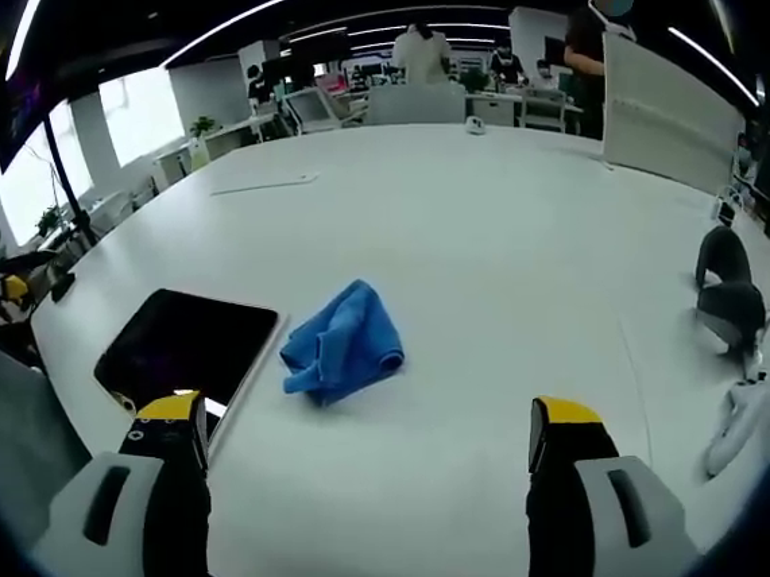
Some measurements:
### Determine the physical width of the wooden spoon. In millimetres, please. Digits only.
not visible

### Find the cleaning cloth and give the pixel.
(x=341, y=341)

